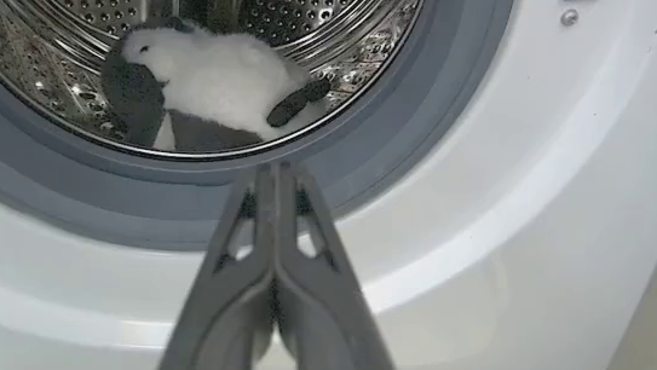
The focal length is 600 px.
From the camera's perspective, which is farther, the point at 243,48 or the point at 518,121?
the point at 243,48

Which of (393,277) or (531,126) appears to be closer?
(531,126)

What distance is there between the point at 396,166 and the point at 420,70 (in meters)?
0.059

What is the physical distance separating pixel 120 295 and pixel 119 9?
38.8cm

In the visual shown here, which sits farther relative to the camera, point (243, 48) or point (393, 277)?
point (243, 48)

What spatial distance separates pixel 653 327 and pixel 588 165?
458 mm

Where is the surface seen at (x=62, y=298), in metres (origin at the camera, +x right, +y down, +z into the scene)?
(-0.183, 0.078, 0.396)

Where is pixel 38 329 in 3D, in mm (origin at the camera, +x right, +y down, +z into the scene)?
(-198, 98, 391)

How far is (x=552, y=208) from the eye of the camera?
37.7cm

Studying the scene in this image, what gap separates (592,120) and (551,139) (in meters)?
0.026

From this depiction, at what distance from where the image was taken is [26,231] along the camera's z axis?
359 millimetres

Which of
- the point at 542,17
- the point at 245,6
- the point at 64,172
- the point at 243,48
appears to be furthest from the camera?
the point at 245,6

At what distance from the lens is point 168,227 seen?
374 mm

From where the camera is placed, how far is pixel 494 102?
34.6 cm

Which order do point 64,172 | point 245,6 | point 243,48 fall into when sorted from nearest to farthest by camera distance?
point 64,172 < point 243,48 < point 245,6

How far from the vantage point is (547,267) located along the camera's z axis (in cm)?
41.4

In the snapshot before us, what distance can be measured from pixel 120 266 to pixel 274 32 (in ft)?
1.314

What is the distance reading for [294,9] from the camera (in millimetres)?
698

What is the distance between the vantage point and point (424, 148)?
1.177 feet

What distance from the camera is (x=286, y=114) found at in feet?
1.584

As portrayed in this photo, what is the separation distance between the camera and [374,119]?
38.0cm

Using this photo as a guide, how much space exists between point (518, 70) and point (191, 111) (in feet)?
0.902

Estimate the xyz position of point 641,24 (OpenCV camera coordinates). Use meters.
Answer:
(0.163, -0.084, 0.313)
